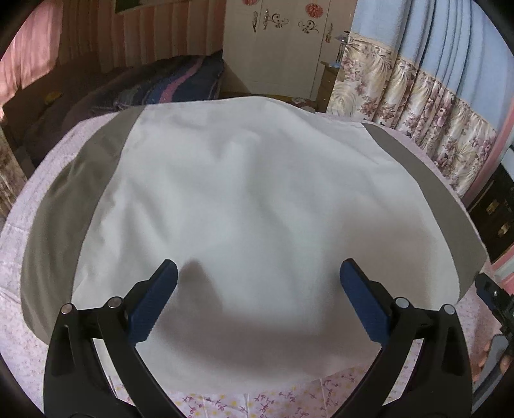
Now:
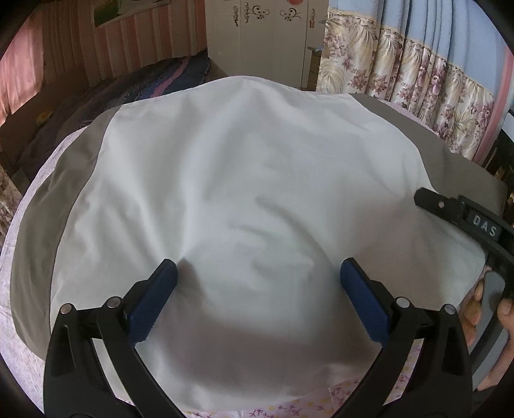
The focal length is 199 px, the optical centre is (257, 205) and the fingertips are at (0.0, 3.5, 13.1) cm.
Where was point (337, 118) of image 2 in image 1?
[347, 144]
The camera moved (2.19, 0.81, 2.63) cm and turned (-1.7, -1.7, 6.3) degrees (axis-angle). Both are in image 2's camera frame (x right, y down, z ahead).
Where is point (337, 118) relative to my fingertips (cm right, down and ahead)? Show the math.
In image 1: (347, 144)
Lens distortion: too large to triangulate
Depth ~ 20.1 cm
Right of the camera ~ 9.3 cm
Down from the camera ~ -10.1 cm
Offset = (right, down, depth) - fingertips = (9.3, -10.1, 20.1) - (0.0, 3.5, 13.1) = (9.3, -13.6, 7.0) cm
Would the fingertips close on that exact spot? no
